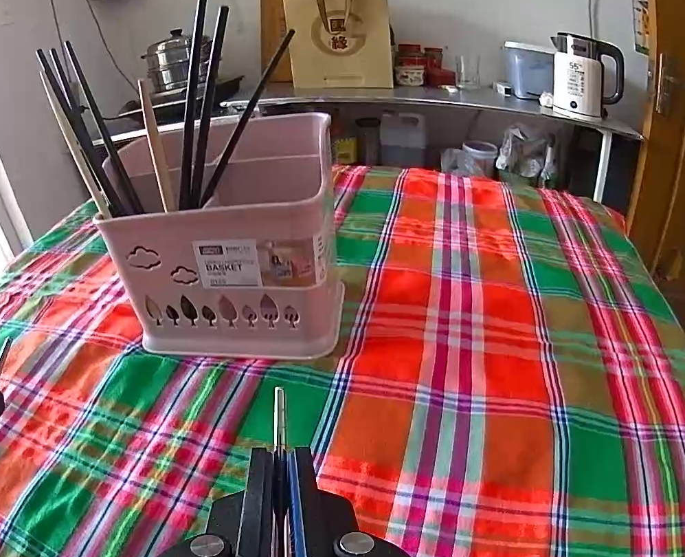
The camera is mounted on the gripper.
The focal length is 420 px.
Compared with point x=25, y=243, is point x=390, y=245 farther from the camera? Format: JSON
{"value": false}
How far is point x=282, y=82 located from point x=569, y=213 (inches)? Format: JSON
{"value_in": 49.6}
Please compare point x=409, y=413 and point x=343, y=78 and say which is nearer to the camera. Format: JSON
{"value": "point x=409, y=413"}
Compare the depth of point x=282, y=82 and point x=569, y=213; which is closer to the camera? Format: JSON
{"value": "point x=569, y=213"}
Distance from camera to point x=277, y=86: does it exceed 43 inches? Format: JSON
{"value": true}
